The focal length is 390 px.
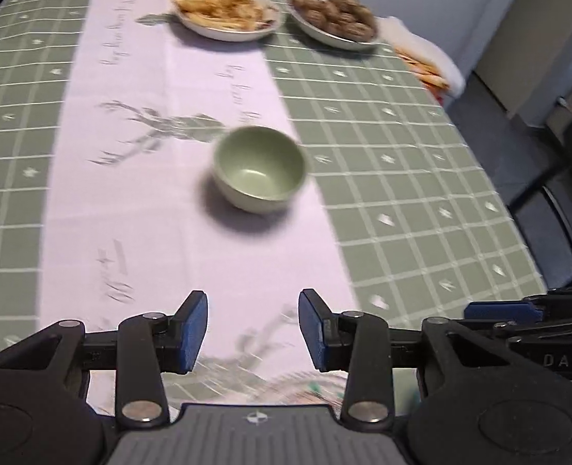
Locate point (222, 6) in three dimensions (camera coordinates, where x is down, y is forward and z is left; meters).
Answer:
(-0.368, 0.545, 0.099)

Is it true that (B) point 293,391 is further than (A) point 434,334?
Yes

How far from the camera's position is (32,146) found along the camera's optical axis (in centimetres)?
36.4

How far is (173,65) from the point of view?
499mm

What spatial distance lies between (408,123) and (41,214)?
0.52 metres

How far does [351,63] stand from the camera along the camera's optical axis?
0.62m

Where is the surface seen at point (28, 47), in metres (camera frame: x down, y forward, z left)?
(-0.285, 0.450, 0.400)

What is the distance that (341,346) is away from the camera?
0.340 ft

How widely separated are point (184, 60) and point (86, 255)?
1.099 ft

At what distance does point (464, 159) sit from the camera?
55.5cm

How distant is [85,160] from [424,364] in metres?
0.40

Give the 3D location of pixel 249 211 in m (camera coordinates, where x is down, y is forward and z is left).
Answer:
(-0.021, 0.378, 0.036)

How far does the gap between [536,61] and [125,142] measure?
257.5 cm

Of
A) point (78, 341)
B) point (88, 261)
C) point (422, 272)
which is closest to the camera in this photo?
point (78, 341)

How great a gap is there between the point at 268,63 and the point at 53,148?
0.35 meters

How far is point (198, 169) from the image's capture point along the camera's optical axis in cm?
41.0

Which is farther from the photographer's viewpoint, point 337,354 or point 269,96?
point 269,96

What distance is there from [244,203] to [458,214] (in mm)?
300

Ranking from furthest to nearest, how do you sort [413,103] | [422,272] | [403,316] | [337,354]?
[413,103] → [422,272] → [403,316] → [337,354]

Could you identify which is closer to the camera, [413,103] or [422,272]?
[422,272]

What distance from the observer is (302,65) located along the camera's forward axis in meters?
0.58

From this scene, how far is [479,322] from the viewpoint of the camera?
8.16 inches

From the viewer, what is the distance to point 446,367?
0.07 m
